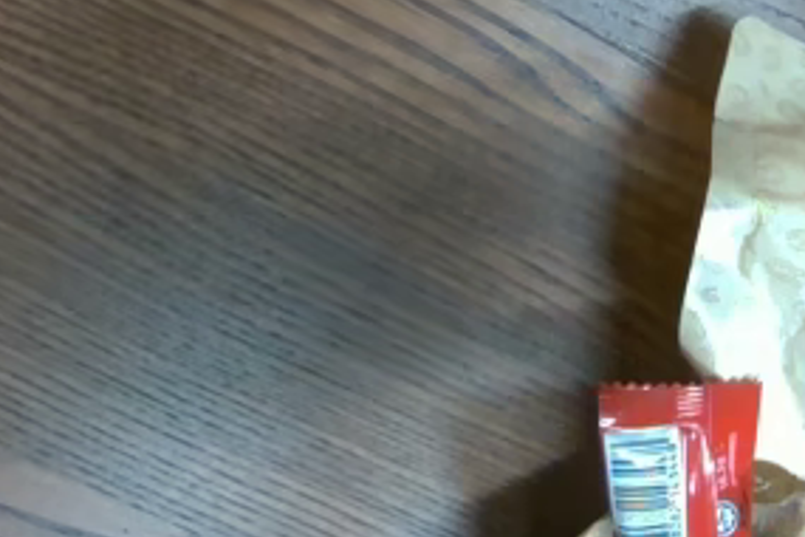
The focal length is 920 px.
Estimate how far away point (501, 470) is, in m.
0.239
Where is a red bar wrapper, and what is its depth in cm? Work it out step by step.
Pixel: (679, 431)
Edge pixels: (617, 535), (749, 535)
Size in pixels = 749 − 617 = 132 px
Real size ≈ 2.8 cm
Depth = focal length × real size ÷ size in pixels = 920 × 2.8 ÷ 132 = 19.5 cm
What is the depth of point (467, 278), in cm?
22.7
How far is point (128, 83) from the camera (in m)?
0.213
